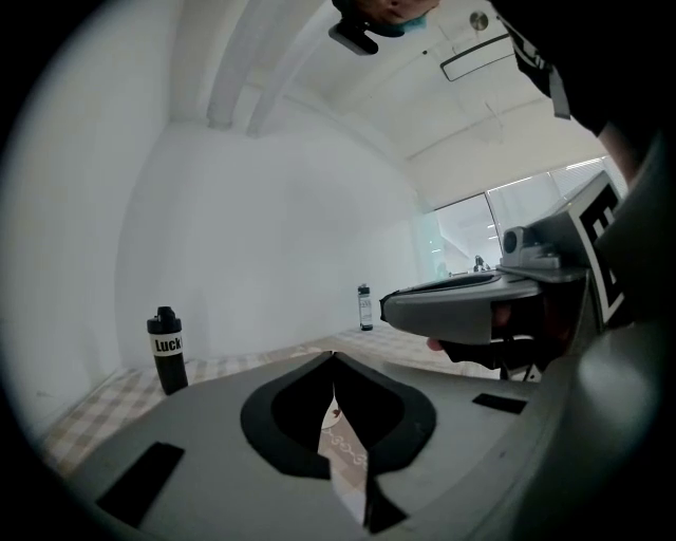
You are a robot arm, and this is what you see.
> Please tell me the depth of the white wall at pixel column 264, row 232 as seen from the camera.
I'd estimate 65.9 cm.
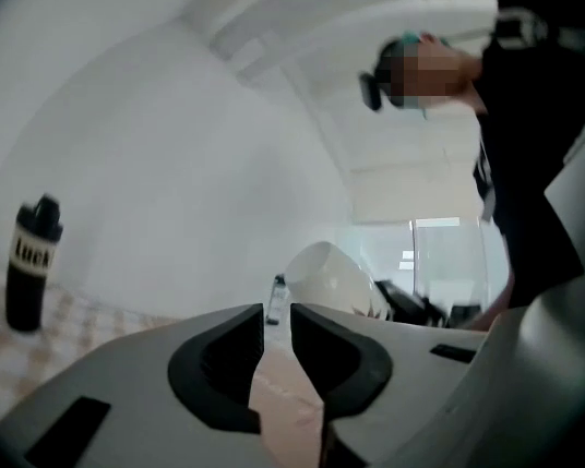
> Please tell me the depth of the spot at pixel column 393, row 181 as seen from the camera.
I'd estimate 239.9 cm.
